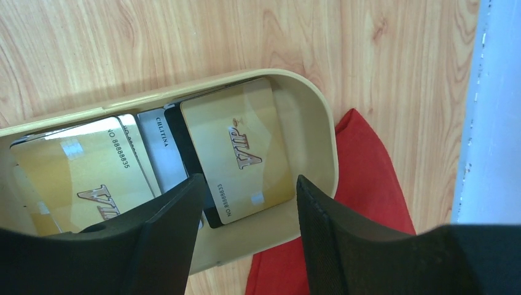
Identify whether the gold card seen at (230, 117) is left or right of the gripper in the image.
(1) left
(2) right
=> 1
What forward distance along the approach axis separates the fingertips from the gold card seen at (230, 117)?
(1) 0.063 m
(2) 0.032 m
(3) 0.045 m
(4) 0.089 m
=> 2
